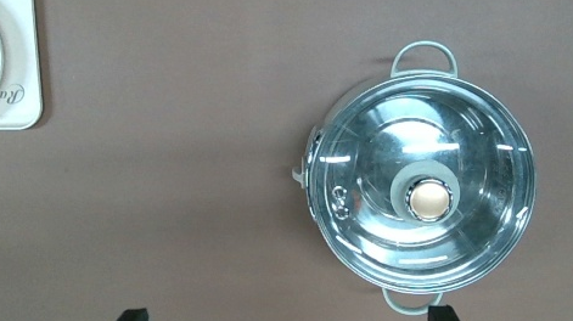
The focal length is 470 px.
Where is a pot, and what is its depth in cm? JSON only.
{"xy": [416, 175], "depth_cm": 46.8}
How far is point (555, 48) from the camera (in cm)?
60.7
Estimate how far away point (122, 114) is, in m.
0.648
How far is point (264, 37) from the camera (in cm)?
62.4
